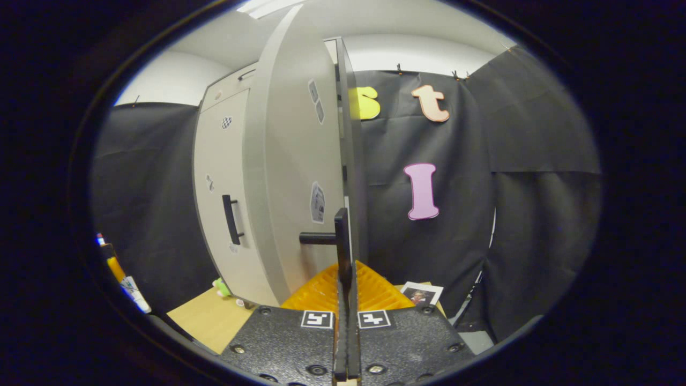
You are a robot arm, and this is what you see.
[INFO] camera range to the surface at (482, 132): 709 millimeters
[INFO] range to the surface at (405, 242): 863 millimeters
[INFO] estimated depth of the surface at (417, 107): 779 millimeters
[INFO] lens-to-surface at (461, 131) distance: 746 millimeters
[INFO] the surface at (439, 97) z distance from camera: 743 millimeters
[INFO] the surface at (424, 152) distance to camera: 800 millimeters
